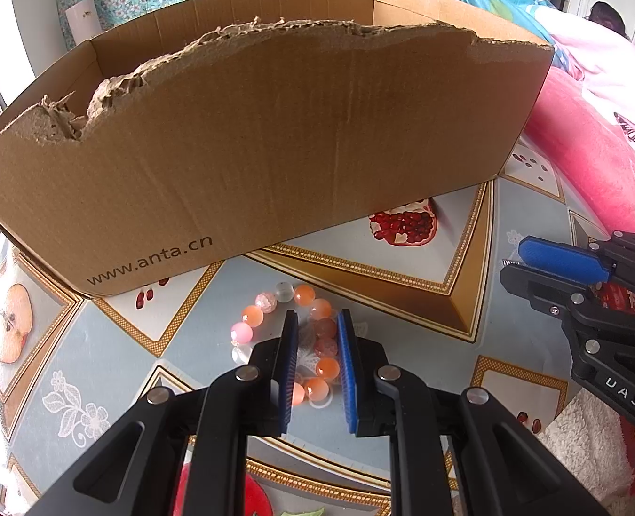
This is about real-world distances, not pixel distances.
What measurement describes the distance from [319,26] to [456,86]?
0.235ft

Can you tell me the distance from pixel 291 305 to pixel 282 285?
11 mm

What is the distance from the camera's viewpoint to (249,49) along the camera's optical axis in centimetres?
6.5

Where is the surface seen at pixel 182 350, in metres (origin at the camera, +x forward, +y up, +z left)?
(0.125, -0.046, 0.066)

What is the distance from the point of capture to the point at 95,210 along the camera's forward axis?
0.09 metres

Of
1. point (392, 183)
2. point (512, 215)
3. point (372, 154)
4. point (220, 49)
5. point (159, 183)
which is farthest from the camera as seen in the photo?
point (512, 215)

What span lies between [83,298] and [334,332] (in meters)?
0.16

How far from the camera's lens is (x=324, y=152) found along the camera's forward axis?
0.11 m

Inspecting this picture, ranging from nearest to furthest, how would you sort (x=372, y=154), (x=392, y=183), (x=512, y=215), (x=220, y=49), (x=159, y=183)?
1. (x=220, y=49)
2. (x=159, y=183)
3. (x=372, y=154)
4. (x=392, y=183)
5. (x=512, y=215)

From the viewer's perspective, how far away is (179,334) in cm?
12.9

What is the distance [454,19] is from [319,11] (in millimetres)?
143

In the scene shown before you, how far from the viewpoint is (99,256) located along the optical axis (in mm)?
109

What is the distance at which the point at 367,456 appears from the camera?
0.327ft

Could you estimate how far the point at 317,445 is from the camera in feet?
0.34

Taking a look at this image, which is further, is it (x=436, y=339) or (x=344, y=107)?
(x=436, y=339)

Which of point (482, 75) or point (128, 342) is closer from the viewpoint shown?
point (482, 75)

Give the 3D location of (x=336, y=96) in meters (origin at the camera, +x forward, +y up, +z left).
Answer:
(0.091, 0.057, -0.007)

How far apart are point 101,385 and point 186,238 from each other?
0.318 ft

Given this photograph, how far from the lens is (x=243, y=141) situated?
94 mm

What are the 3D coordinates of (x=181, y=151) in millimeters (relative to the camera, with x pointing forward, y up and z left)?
(87, 36, 47)

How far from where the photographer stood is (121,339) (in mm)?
126

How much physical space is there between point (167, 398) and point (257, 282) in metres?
0.08

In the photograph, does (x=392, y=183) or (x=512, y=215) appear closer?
(x=392, y=183)
